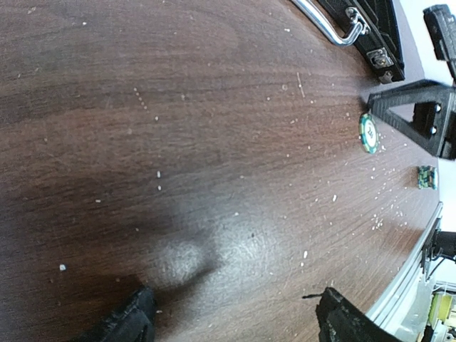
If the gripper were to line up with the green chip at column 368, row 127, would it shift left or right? The side of the gripper that the green chip at column 368, row 127 is on is the right.
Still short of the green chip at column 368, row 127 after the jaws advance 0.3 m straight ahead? no
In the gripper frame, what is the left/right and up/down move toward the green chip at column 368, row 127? In the gripper's own frame, pointing the fingers straight at the green chip at column 368, row 127 calls for a shift of 0.131 m to the right and 0.045 m up.
